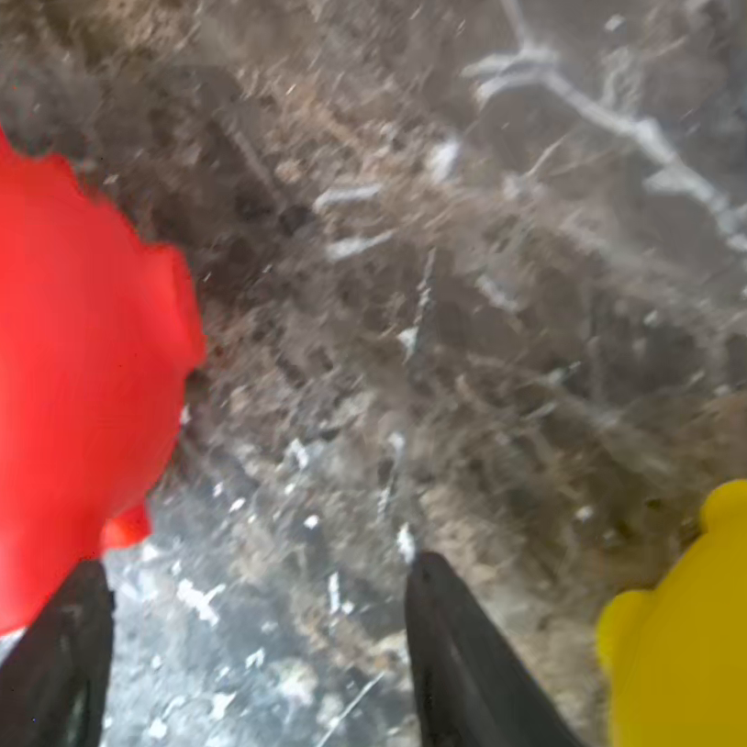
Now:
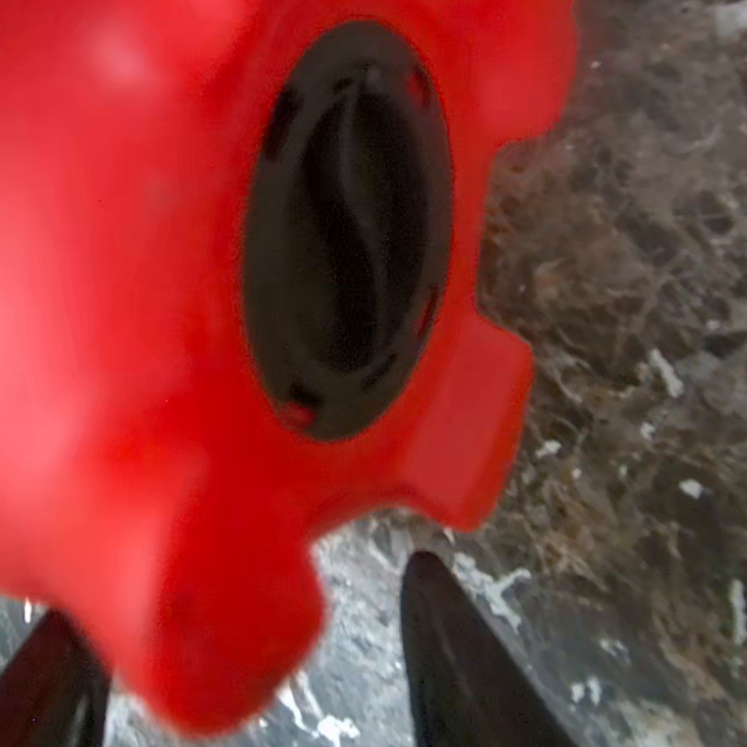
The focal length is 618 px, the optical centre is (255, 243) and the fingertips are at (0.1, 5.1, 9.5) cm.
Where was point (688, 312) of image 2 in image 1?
[311, 417]
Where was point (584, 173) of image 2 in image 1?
[259, 333]
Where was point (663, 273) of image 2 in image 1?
[299, 394]
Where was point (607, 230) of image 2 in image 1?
[271, 368]
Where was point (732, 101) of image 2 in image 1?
[333, 297]
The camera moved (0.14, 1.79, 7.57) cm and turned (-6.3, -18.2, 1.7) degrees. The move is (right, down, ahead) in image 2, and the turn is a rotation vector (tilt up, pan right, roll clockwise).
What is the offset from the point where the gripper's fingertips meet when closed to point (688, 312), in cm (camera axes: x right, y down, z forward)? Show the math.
Match in image 1: (311, 417)
Lens distortion: small
With the camera's turn undone = (311, 417) rotated by (6.3, 18.2, -1.7) degrees = (523, 352)
Shift in x = 523 - 688 = -165 px
Pixels from centre = 523 - 255 = 268 px
Depth = (focal length * move right - pixels from centre * move ahead) / shift = (618 * 0.14 - 268 * 7.57) / (-165) = (86.52 - 2028.76) / (-165) = -1942.24 / (-165) = 11.8 cm
Right of the camera = (x - centre x) * depth / focal length = (688 - 255) * 11.8 / 618 = 8.3 cm
Down from the camera = (y - centre y) * depth / focal length = (312 - 243) * 11.8 / 618 = 1.3 cm
Offset = (right, down, depth) - fingertips = (8.3, 1.3, 11.8) - (0.1, 5.1, 9.5) = (8.2, -3.8, 2.3) cm
If I closed now, would that point be between the fingertips? no
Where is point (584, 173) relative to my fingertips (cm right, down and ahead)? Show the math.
Match in image 1: (259, 333)
Lens distortion: small
With the camera's turn undone = (259, 333) rotated by (6.3, 18.2, -1.7) degrees = (464, 264)
Shift in x = 464 - 584 = -120 px
Pixels from centre = 464 - 255 = 209 px
Depth = (focal length * move right - pixels from centre * move ahead) / shift = (618 * 0.14 - 209 * 7.57) / (-120) = (86.52 - 1582.13) / (-120) = -1495.61 / (-120) = 12.5 cm
Right of the camera = (x - centre x) * depth / focal length = (584 - 255) * 12.5 / 618 = 6.7 cm
Down from the camera = (y - centre y) * depth / focal length = (173 - 243) * 12.5 / 618 = -1.4 cm
Offset = (right, down, depth) - fingertips = (6.7, -1.4, 12.5) - (0.1, 5.1, 9.5) = (6.6, -6.5, 3.0) cm
If I closed now, would that point be between the fingertips? no
